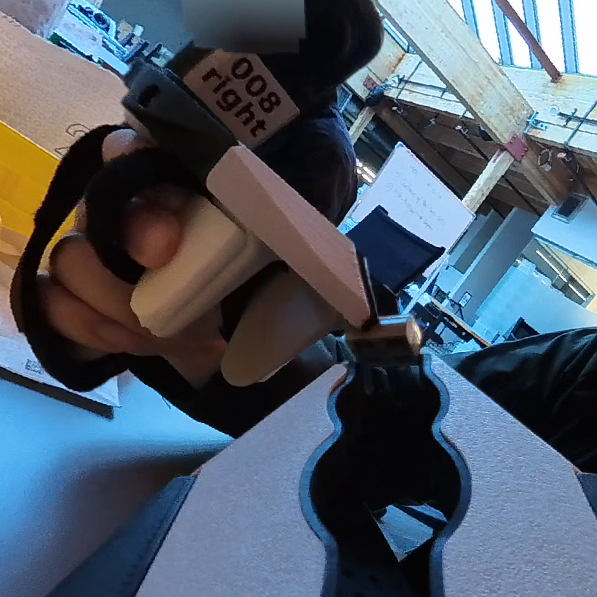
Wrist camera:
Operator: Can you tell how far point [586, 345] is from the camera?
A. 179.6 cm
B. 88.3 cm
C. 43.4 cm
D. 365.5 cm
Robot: C. 43.4 cm
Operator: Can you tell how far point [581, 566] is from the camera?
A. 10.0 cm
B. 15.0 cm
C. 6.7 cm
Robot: C. 6.7 cm
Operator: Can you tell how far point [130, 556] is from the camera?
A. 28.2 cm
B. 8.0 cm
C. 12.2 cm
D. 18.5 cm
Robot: B. 8.0 cm
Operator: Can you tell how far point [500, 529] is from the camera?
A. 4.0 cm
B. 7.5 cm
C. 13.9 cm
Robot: B. 7.5 cm
